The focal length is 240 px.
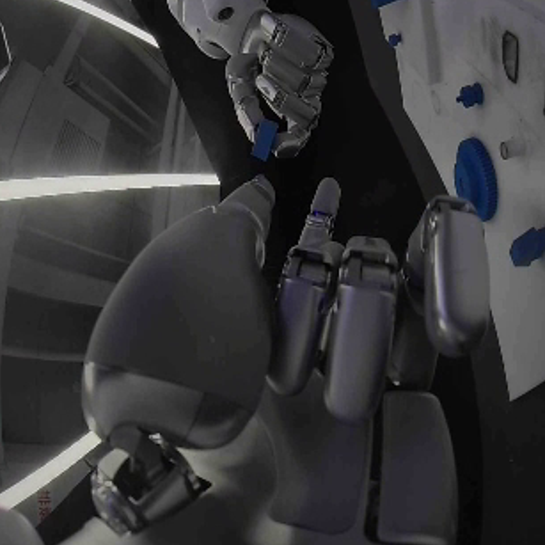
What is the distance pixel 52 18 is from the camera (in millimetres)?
1249

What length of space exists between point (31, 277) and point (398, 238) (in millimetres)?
2646

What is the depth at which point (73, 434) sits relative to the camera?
1695mm

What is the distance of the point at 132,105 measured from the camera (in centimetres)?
236.9

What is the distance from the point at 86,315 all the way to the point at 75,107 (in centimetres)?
178.3

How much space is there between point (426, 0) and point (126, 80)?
132.19 inches

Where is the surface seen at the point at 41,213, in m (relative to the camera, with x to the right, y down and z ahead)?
(-2.173, -0.339, 1.600)

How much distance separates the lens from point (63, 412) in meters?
1.65

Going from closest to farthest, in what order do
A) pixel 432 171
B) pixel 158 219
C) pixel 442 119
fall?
pixel 442 119 → pixel 432 171 → pixel 158 219

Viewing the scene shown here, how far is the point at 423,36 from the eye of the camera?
0.553 ft

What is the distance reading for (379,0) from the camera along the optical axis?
0.550 feet

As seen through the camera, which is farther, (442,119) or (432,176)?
(432,176)

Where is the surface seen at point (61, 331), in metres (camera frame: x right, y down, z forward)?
(-1.881, 0.525, 1.679)

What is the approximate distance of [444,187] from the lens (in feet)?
0.87

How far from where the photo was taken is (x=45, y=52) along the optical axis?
1301 millimetres

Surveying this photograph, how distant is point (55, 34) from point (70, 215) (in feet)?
5.46

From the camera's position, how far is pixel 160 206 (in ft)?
9.41

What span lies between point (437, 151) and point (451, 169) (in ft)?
0.14

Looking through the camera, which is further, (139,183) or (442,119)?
(139,183)

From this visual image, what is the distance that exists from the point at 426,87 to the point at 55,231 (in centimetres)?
274.3

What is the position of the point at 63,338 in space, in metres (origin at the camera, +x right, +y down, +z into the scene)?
(-1.871, 0.579, 1.691)

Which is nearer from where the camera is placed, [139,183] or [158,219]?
[139,183]

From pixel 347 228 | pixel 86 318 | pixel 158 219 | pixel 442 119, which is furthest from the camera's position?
pixel 158 219
